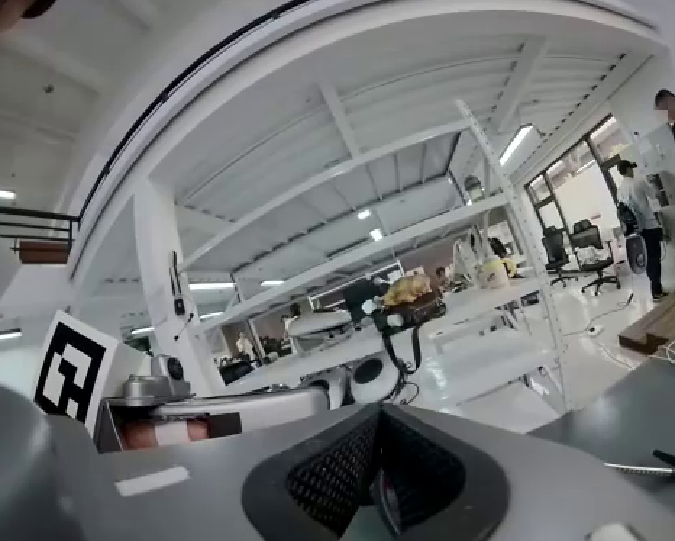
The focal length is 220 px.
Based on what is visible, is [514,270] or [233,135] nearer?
[514,270]

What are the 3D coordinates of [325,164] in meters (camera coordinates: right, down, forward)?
(-0.177, -1.284, 2.590)

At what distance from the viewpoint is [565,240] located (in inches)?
120.30

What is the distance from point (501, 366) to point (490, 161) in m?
1.016

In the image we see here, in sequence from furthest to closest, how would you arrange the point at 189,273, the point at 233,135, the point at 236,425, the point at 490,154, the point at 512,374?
the point at 233,135 > the point at 189,273 > the point at 490,154 > the point at 512,374 > the point at 236,425

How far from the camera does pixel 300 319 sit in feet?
4.419

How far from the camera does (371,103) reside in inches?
72.40

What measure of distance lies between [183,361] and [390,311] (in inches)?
50.77

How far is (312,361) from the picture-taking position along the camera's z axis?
1.092 meters

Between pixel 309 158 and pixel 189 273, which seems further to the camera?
pixel 309 158

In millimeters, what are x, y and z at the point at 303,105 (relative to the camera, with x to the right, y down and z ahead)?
(-331, -1384, 1662)

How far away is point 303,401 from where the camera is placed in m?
0.119

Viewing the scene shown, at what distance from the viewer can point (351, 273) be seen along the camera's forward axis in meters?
1.590

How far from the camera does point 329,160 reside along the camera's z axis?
99.62 inches

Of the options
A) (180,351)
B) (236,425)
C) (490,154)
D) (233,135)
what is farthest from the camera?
(233,135)

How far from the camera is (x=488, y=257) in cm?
99.7

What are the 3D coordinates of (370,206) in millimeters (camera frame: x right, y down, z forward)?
(236, -486, 1626)

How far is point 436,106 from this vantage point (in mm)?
1996

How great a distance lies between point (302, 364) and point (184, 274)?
1034 mm

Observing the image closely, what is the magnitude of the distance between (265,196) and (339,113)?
1.515 meters

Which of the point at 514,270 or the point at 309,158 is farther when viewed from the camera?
the point at 309,158

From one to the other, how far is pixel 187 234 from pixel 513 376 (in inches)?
133.91

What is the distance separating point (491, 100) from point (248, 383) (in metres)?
3.721
